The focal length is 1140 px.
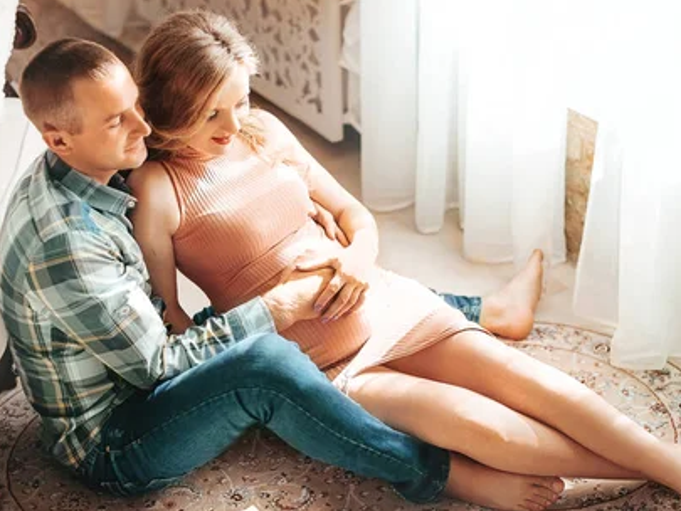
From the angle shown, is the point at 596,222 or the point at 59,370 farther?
the point at 596,222

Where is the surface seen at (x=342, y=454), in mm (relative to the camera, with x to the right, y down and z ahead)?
(3, 333, 1897)

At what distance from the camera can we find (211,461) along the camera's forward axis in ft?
7.17

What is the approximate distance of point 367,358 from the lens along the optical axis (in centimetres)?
205

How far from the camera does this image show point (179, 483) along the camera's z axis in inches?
83.7

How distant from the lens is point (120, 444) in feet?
6.34

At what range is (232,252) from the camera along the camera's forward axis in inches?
79.8

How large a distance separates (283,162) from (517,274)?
2.53 ft

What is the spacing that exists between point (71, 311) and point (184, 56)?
1.49 ft

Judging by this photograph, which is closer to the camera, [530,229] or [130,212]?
[130,212]

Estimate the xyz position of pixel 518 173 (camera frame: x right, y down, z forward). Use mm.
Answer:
(426, -195, 2711)

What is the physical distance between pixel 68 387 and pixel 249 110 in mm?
585

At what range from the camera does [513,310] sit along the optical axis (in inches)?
99.2

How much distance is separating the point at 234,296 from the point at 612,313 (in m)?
0.96

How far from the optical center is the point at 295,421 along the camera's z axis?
187 centimetres

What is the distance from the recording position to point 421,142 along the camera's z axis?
298 centimetres

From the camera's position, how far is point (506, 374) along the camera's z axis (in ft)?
6.59

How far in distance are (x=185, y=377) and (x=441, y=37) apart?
135 cm

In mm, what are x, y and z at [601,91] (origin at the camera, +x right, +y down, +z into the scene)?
(594, -374, 2581)

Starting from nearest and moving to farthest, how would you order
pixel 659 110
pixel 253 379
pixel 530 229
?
pixel 253 379
pixel 659 110
pixel 530 229

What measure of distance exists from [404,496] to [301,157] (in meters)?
0.68

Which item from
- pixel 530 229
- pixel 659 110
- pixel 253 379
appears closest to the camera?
pixel 253 379
